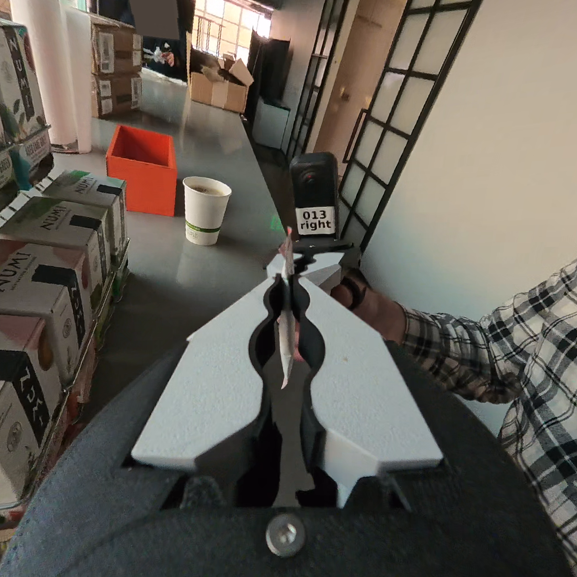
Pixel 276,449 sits 332 mm from the camera.
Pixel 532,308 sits 382 mm from the camera.
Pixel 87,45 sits 774 mm from the camera.
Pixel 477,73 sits 2117 mm from the camera.
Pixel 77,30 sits 749 mm from the camera.
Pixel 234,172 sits 1105 mm from the camera.
